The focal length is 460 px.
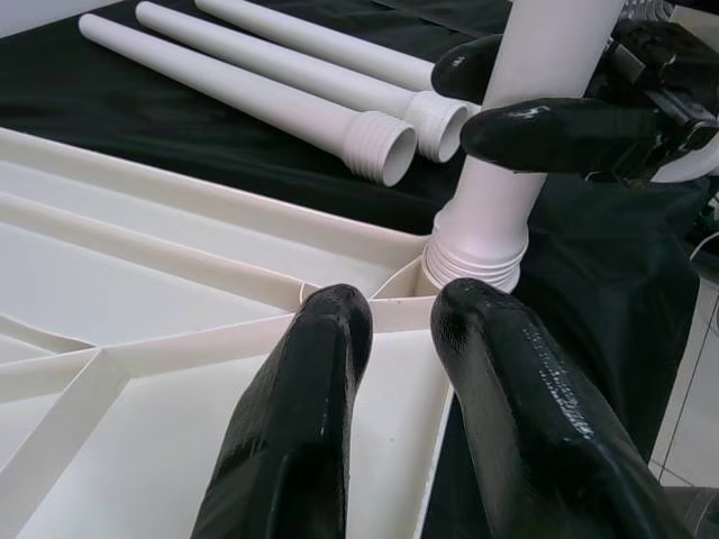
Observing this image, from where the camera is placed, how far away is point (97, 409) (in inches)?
8.19

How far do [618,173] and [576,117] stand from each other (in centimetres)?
3.2

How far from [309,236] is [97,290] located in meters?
0.127

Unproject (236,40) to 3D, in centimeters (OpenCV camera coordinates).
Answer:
(-12.0, -21.5, 42.8)

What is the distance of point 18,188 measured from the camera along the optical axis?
31.7 centimetres

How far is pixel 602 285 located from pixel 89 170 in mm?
359

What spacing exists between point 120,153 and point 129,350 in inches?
7.54

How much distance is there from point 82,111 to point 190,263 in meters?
0.223

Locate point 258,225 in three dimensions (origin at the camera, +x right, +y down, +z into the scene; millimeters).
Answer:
(-69, -29, 301)

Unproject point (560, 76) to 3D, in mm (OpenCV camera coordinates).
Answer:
(72, -71, 168)

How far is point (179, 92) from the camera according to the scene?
0.411 meters

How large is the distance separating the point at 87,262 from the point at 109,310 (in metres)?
0.046

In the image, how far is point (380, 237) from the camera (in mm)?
281

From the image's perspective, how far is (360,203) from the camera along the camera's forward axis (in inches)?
12.78

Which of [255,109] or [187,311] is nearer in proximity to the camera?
[187,311]

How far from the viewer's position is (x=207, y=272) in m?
0.268

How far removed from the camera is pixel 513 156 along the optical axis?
0.156m

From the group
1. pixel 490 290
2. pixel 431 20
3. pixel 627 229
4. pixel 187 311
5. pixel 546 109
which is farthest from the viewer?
pixel 431 20

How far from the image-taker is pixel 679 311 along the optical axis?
29.0cm

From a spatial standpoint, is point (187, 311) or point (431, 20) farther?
point (431, 20)

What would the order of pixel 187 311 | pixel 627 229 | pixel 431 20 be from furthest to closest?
pixel 431 20 → pixel 627 229 → pixel 187 311

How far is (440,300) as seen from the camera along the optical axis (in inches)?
3.70
